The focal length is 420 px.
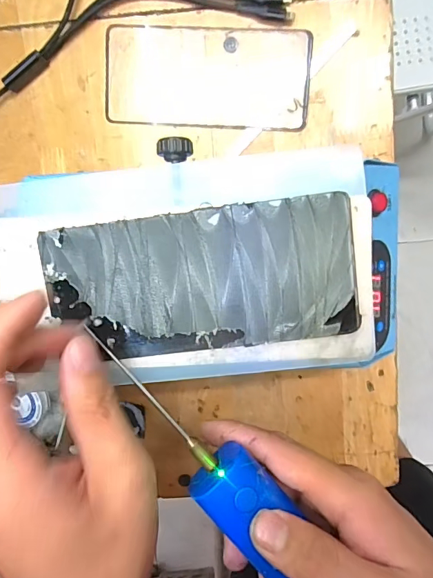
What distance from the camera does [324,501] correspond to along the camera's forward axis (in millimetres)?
200

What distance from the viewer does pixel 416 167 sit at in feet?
3.170

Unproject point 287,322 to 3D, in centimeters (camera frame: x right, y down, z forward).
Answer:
(3.5, 1.7, 20.7)

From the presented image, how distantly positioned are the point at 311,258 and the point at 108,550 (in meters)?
0.152

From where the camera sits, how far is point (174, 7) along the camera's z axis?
1.013 ft

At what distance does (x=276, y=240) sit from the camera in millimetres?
201

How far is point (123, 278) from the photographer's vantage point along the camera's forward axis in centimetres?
20.8

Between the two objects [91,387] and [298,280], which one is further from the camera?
[298,280]

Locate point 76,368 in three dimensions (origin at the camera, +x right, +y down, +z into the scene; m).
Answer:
(-0.061, 0.035, 0.181)

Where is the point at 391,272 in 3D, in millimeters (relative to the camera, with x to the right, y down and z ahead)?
(120, -12, 288)

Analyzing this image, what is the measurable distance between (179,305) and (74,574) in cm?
11.8

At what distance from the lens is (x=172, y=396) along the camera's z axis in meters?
0.365

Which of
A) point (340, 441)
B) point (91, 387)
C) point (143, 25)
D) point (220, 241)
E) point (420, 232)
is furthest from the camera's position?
point (420, 232)

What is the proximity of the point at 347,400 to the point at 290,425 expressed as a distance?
5.3cm

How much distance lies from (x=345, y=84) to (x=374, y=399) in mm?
254

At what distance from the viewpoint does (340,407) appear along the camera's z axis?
14.09 inches

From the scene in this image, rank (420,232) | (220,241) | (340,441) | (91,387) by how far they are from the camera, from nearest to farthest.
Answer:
(91,387), (220,241), (340,441), (420,232)

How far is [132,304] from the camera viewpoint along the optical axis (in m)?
0.210

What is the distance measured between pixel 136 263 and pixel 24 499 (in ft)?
0.356

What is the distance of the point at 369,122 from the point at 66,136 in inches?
9.26

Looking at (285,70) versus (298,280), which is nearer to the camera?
(298,280)

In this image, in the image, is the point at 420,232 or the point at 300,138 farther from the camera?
the point at 420,232

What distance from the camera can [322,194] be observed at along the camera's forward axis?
0.196 meters
